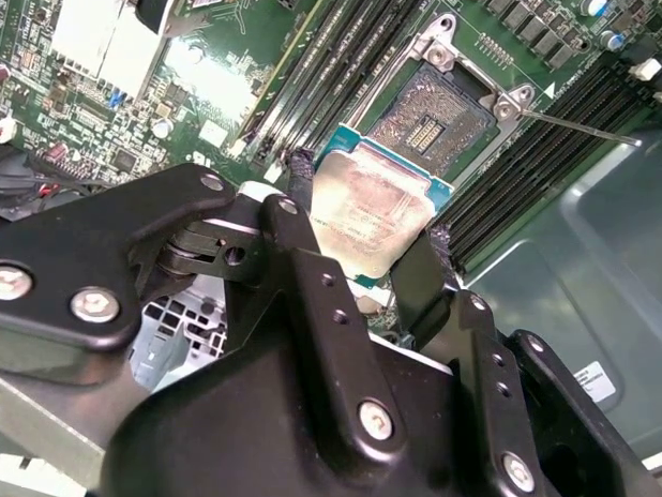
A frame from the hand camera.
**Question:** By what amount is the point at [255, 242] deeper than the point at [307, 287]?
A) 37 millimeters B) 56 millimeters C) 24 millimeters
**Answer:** C)

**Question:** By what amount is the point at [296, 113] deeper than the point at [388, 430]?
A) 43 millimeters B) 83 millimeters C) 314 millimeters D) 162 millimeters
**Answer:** D)

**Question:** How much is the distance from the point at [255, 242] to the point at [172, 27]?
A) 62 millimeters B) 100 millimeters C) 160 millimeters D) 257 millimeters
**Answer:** B)

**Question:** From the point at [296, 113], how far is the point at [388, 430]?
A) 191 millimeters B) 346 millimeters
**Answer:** A)

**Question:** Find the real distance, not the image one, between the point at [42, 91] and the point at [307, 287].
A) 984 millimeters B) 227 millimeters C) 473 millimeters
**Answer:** B)

